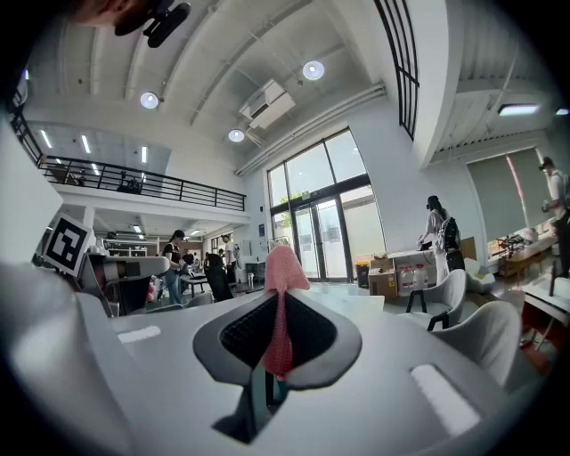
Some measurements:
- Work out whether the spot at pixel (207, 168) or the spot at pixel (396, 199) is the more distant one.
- the spot at pixel (207, 168)
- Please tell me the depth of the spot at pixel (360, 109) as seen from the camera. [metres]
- around 2.7 m
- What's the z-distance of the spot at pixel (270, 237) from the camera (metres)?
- around 4.6 m
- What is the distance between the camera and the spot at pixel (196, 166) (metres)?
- around 4.2 m
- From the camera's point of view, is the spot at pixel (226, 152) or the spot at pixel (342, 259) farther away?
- the spot at pixel (226, 152)
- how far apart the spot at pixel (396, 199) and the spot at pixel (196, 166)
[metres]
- around 6.0 m
